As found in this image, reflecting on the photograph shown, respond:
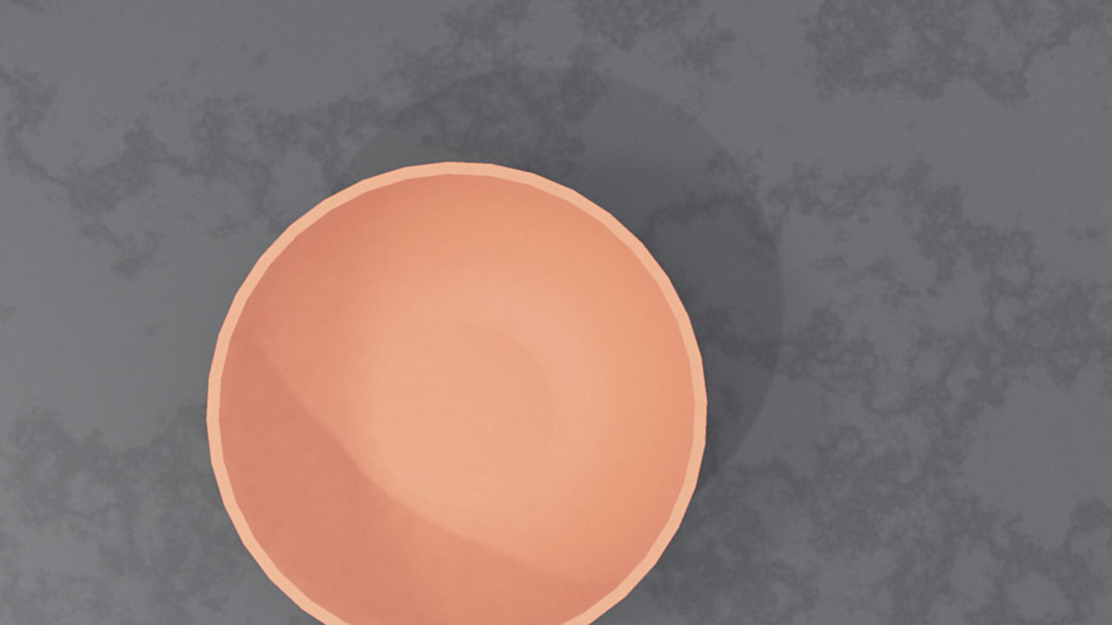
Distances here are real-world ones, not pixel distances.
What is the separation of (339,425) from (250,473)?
1.44 inches

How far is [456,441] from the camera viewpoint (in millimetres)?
711

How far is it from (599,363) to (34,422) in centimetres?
15.6

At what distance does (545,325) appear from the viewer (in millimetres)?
712

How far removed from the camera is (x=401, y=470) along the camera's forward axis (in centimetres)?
71.0

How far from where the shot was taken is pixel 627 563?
0.675m

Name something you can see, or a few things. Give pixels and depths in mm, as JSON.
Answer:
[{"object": "bowl", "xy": [456, 404], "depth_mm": 712}]

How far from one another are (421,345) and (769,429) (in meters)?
0.098

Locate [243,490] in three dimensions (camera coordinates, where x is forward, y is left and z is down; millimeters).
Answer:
(675, 81, 46)

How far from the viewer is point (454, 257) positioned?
2.318 ft

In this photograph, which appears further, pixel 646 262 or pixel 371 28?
pixel 371 28

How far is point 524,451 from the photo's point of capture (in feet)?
2.332

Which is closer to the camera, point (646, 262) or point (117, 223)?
point (646, 262)

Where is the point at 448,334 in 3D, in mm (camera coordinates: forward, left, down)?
(713, 29, 6)

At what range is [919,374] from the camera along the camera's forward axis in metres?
0.716

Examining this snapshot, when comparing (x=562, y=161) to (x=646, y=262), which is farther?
(x=562, y=161)

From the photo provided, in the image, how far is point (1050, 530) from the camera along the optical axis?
2.341ft

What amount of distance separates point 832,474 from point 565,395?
76 mm
